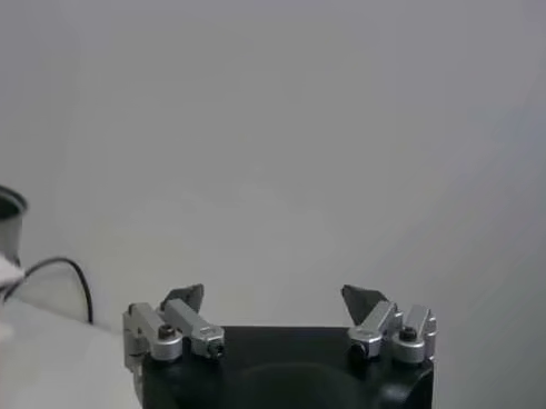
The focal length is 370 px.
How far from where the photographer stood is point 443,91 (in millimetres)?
485

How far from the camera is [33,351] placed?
0.481 m

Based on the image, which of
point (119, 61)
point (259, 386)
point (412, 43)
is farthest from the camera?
point (119, 61)

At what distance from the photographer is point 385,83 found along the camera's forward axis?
493mm

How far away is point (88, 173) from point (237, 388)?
1.739ft

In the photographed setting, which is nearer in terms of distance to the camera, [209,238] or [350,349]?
[350,349]

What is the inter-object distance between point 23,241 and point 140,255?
21.2 centimetres

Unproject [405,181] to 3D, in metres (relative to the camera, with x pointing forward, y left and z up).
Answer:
(0.504, -0.180, 0.031)

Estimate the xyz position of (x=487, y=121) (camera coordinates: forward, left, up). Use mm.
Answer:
(484, -279, 108)

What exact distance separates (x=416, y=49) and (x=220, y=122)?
0.280 metres

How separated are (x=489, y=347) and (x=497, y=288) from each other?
0.085 m

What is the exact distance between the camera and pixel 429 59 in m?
0.482

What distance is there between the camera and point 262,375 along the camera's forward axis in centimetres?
13.1

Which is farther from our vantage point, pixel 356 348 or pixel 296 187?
pixel 296 187

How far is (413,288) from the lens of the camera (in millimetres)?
518

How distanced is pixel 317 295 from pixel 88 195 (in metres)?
0.386

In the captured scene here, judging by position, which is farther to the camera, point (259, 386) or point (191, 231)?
point (191, 231)

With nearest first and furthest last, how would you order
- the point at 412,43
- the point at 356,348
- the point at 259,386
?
1. the point at 259,386
2. the point at 356,348
3. the point at 412,43

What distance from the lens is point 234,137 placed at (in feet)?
1.719

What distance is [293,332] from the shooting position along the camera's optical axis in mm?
162

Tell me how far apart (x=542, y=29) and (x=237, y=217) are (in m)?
0.457

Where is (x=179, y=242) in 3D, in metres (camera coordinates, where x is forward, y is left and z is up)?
(0.550, 0.143, -0.058)

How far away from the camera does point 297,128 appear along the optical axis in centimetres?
51.2
